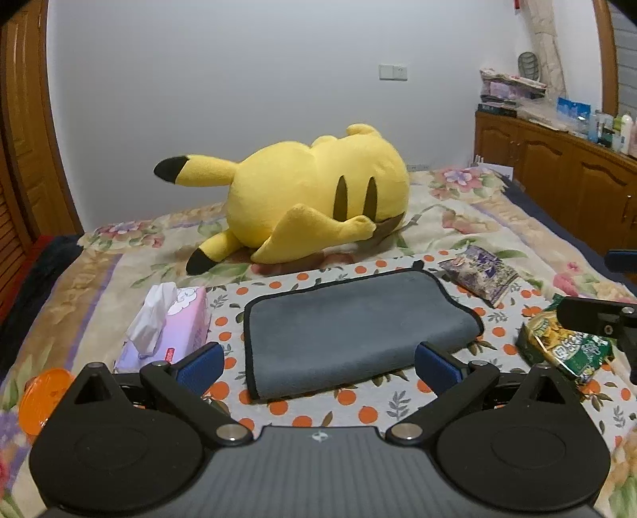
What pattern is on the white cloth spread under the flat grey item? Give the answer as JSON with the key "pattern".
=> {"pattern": "orange dots and grey leafy sprigs"}
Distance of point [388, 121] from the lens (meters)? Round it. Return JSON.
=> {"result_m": 1.49}
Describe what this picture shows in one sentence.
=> A black two-fingered gripper faces a bed with a flowery cover, on which lie a yellow plush toy, a grey cloth item with black edging, a tissue pack and some snack packets, with a wooden cabinet behind.
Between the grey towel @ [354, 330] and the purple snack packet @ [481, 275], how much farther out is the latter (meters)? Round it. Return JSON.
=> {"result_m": 0.06}
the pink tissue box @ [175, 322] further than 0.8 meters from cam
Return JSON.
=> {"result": false}
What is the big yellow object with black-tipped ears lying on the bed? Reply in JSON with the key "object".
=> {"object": "plush toy"}
